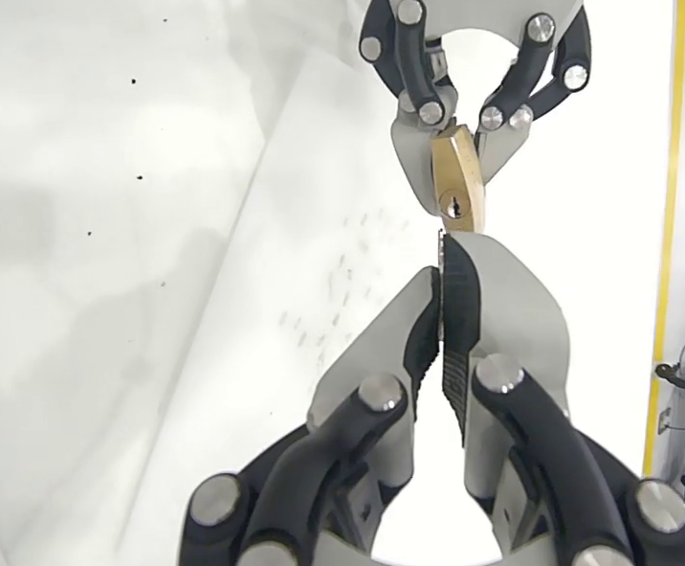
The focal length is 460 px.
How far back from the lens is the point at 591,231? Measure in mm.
approximately 397 mm
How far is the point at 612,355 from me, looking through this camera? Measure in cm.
approximately 45.3 cm
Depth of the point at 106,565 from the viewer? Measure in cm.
approximately 26.3 cm
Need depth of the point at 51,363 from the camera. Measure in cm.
approximately 23.7 cm
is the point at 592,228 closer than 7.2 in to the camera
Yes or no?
no
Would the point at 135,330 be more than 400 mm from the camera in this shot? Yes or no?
no
